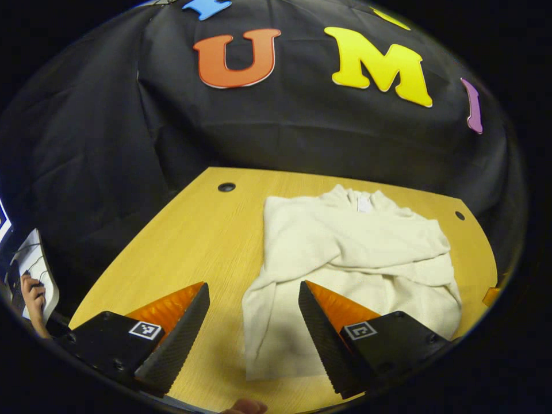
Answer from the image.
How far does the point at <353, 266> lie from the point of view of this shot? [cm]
approx. 25.6 centimeters
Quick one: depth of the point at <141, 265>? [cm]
approx. 26.1 centimeters
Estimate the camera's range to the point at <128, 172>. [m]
approx. 0.521 meters
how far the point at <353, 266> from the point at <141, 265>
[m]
approx. 0.374 meters
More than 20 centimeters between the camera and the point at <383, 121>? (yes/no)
yes
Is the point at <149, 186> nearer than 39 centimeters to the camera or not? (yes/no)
no
